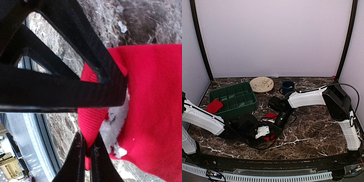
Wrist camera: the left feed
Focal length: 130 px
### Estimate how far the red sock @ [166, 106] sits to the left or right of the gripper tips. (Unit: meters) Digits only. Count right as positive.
+0.043

